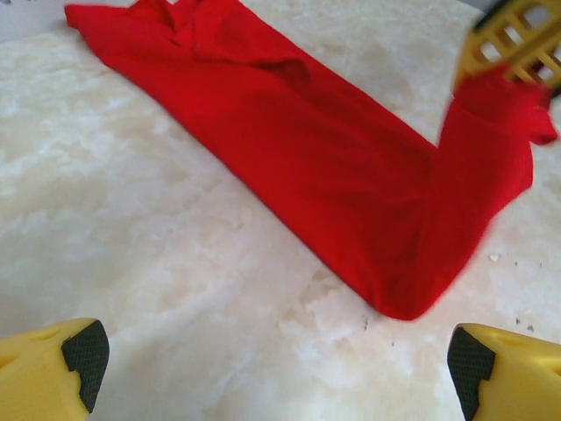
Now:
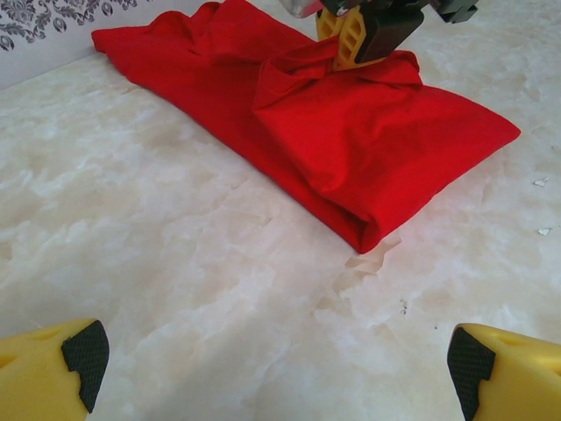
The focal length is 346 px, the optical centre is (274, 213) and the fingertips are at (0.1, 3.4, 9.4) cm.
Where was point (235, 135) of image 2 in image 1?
[212, 135]
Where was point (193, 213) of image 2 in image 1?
[163, 213]
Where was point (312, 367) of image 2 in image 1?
[274, 378]
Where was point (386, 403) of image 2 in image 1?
[342, 416]
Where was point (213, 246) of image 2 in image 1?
[182, 249]
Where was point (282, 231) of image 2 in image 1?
[253, 238]
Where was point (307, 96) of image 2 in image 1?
[287, 107]
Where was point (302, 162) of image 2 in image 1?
[279, 172]
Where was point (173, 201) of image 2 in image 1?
[142, 198]
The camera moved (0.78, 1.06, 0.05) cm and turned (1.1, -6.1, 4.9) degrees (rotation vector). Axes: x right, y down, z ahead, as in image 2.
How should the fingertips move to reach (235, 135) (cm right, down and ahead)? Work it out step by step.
In image 1: (212, 135)
Lens distortion: small
With the camera's turn undone = (212, 135) rotated by (-1.1, 6.1, -4.9) degrees = (244, 147)
Parallax in y = 147 - 135 = 12 px
Pixels from centre = 147 - 213 = -66 px
Depth = (focal length * move down - pixels from centre * move ahead) / parallax = (346 * 1.06 - (-66) * 0.05) / 12 = (366.76 - (-3.3)) / 12 = 370.06 / 12 = 30.8 cm
Right of the camera = (x - centre x) * depth / focal length = (235 - 274) * 30.8 / 346 = -3.5 cm
Down from the camera = (y - centre y) * depth / focal length = (135 - 213) * 30.8 / 346 = -6.9 cm
Offset = (right, down, depth) - fingertips = (-3.5, -6.9, 30.8) - (0.1, 3.4, 9.4) = (-3.6, -10.3, 21.4) cm
Between the fingers? no
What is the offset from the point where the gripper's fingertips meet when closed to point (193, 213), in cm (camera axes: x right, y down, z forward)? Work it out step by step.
In image 1: (163, 213)
Lens distortion: small
With the camera's turn undone = (163, 213) rotated by (-1.1, 6.1, -4.9) degrees = (203, 227)
Parallax in y = 227 - 213 = 14 px
Pixels from centre = 227 - 213 = 14 px
Depth = (focal length * move down - pixels from centre * move ahead) / parallax = (346 * 1.06 - 14 * 0.05) / 14 = (366.76 - 0.7) / 14 = 366.06 / 14 = 26.1 cm
Right of the camera = (x - centre x) * depth / focal length = (193 - 274) * 26.1 / 346 = -6.1 cm
Down from the camera = (y - centre y) * depth / focal length = (213 - 213) * 26.1 / 346 = 0.0 cm
Offset = (right, down, depth) - fingertips = (-6.1, 0.0, 26.1) - (0.1, 3.4, 9.4) = (-6.2, -3.4, 16.7) cm
Between the fingers? no
